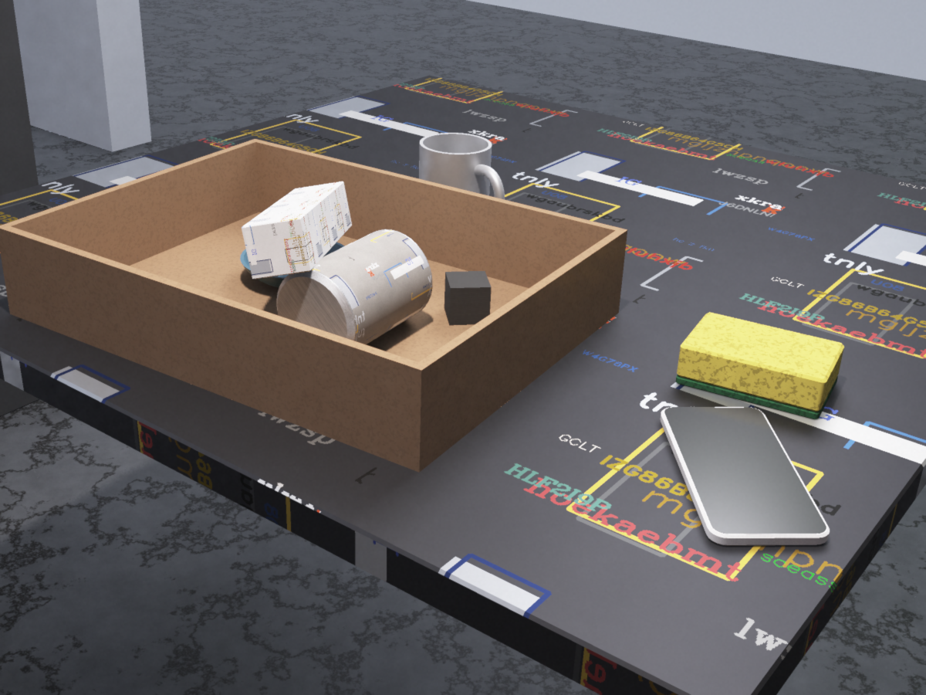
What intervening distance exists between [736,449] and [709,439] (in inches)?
0.76

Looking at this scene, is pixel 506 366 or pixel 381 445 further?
pixel 506 366

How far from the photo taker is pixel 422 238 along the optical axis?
1046 millimetres

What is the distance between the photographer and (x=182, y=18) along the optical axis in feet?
17.904

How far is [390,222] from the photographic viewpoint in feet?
3.478

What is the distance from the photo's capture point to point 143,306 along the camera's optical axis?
832mm

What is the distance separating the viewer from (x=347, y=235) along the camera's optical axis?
109.4 cm

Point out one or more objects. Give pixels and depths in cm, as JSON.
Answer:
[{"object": "can", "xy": [360, 288], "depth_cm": 84.2}, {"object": "box", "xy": [296, 230], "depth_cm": 82.0}]

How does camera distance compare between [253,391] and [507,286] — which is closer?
[253,391]

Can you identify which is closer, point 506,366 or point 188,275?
point 506,366

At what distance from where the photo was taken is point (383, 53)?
4950 mm

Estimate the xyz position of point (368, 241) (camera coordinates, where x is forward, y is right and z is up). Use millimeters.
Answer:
(890, -73, 82)

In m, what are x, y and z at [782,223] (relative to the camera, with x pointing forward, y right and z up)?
(1.179, 0.328, 0.127)

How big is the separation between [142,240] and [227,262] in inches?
3.01

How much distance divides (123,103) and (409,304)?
296.5 centimetres

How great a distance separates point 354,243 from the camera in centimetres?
89.0

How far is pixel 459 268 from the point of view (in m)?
1.036

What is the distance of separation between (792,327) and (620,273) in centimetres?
15.1
